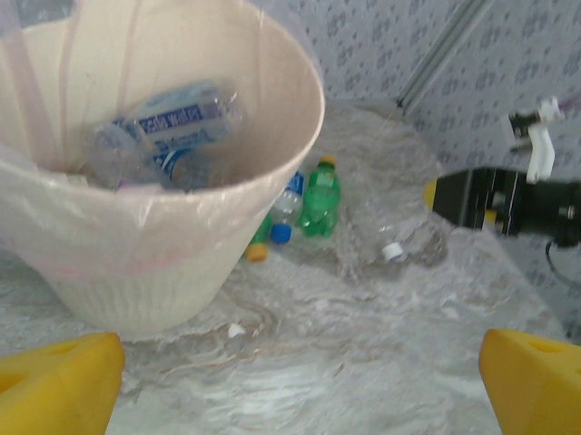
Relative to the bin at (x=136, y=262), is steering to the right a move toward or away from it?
Away from.
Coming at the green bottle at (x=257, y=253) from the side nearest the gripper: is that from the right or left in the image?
Right.
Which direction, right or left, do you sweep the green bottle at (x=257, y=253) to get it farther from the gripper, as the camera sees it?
Left.
